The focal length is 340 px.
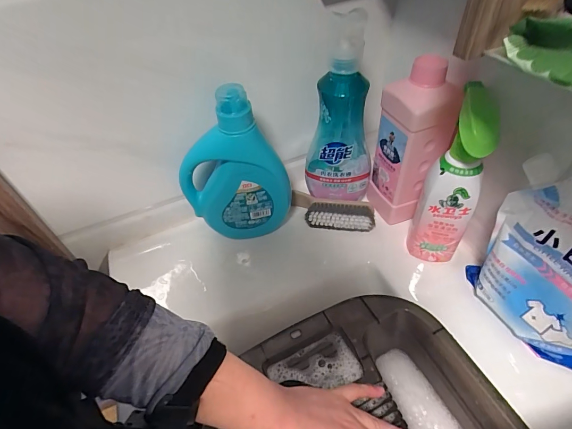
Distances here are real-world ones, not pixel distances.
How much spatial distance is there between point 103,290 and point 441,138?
16.48 inches

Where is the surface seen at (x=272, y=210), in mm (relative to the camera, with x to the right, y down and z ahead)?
(-19, -6, 504)

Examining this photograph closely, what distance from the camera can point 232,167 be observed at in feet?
1.45

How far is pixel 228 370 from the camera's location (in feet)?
1.01

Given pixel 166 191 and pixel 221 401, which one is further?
pixel 166 191

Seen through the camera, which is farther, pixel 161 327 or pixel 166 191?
pixel 166 191

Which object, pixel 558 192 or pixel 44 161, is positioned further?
pixel 44 161

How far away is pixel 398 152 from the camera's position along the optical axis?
1.487ft

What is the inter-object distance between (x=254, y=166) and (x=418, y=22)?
1.070 feet

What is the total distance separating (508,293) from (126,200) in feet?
1.75

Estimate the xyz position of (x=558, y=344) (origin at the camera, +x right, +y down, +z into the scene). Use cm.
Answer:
(29.7, 14.2, 36.8)

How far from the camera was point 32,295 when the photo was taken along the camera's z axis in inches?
9.11

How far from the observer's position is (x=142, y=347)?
273 mm

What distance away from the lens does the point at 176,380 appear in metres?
0.28

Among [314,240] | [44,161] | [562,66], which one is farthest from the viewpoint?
[314,240]

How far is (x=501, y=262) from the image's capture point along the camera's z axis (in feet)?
1.29

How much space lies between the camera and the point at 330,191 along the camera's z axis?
1.770 feet

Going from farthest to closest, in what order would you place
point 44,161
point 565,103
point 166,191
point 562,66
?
point 166,191, point 44,161, point 565,103, point 562,66

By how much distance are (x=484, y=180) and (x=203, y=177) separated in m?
0.38

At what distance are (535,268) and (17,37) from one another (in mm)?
596

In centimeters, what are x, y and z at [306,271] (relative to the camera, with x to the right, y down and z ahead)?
(3.7, 10.2, 60.8)

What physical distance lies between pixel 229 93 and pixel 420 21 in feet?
1.03

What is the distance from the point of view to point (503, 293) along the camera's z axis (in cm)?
39.7
